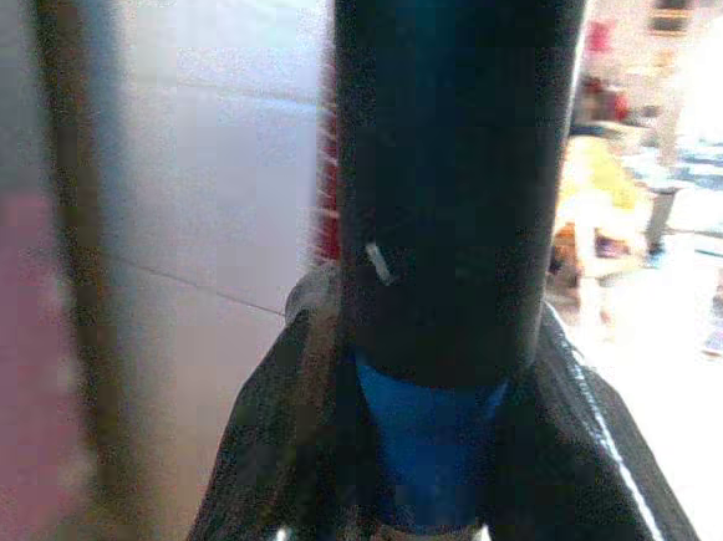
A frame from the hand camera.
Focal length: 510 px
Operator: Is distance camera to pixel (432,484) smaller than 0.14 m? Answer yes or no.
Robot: yes
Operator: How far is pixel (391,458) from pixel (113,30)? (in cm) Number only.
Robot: 56.7
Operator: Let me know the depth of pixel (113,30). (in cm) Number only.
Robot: 50.4
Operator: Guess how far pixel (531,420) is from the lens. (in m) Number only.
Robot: 0.061
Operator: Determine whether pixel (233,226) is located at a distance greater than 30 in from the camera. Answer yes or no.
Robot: no
